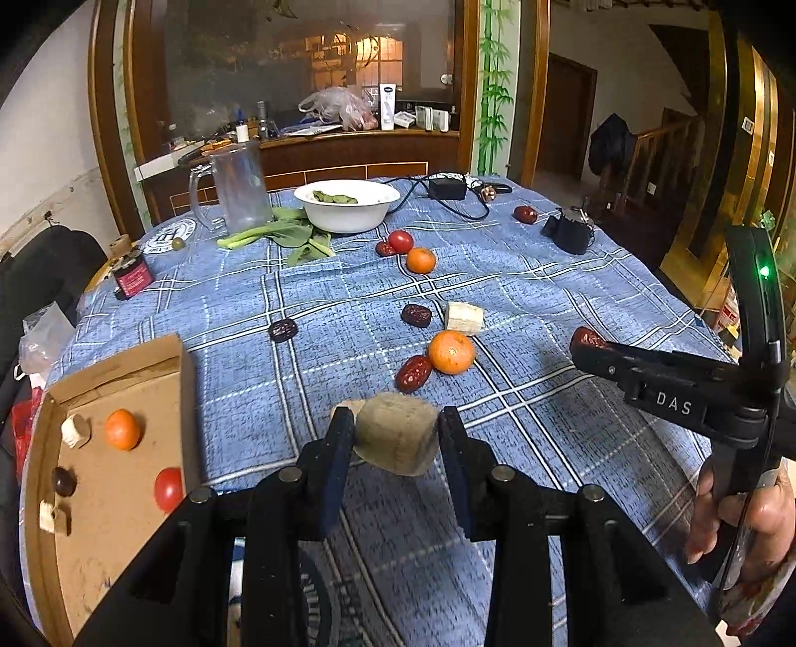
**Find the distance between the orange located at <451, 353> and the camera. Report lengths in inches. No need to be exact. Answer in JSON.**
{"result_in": 9}

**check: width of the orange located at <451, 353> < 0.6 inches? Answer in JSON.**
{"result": false}

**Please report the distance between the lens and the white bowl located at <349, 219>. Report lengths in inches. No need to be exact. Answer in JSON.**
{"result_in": 15}

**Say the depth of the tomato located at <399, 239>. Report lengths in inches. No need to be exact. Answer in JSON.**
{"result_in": 14}

